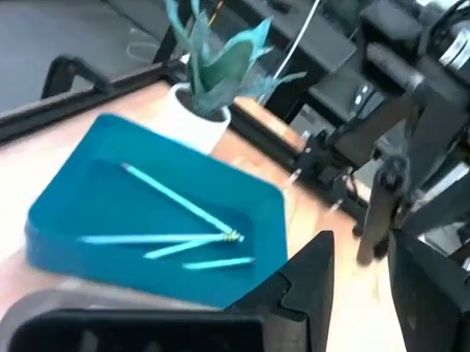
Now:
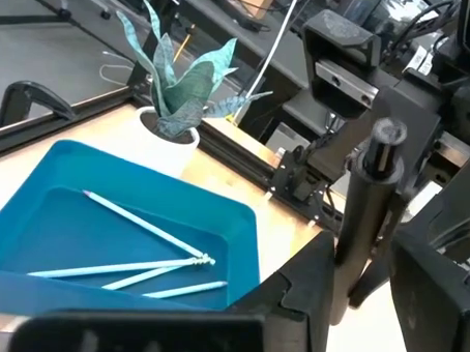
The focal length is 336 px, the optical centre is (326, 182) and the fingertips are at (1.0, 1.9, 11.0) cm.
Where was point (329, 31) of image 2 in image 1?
[382, 21]
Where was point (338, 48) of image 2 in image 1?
[388, 36]
